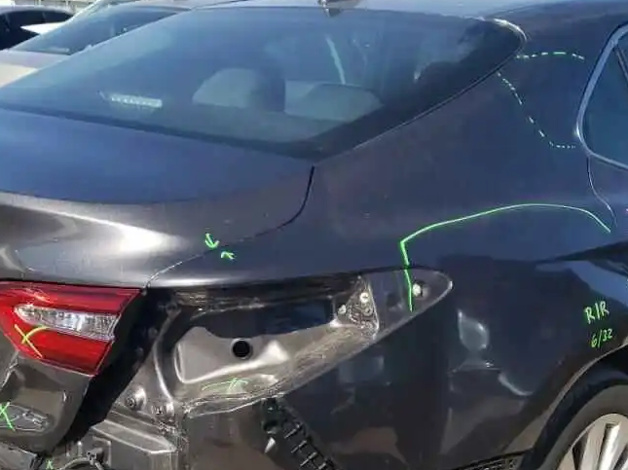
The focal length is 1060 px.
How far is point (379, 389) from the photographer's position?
6.57ft

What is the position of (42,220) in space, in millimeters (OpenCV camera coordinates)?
(-509, -26, 2037)

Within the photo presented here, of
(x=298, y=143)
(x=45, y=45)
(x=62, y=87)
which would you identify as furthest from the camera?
(x=45, y=45)

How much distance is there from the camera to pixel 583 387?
249 cm

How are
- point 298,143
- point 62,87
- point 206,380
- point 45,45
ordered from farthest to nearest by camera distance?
point 45,45
point 62,87
point 298,143
point 206,380

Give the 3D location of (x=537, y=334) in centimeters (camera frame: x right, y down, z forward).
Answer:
(49, 22, 230)

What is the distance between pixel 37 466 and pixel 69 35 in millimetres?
6390

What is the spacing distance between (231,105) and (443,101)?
563 millimetres

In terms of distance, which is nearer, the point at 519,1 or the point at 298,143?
the point at 298,143

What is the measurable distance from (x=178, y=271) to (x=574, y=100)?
126 cm

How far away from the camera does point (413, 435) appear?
2.07 meters

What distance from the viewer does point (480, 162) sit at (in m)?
2.38

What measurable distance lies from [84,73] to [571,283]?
1571 mm

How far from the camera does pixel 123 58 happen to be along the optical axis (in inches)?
127

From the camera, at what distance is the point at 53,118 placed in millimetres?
2669

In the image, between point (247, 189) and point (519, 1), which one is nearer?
point (247, 189)

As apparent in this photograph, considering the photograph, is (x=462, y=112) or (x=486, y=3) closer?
(x=462, y=112)

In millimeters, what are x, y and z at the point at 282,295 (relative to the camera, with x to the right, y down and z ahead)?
(-58, 113, 1978)

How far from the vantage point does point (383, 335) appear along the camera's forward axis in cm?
201

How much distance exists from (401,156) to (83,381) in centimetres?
81

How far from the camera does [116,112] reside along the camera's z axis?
106 inches

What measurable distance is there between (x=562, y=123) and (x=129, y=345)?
4.10 feet

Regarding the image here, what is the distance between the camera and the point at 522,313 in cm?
227
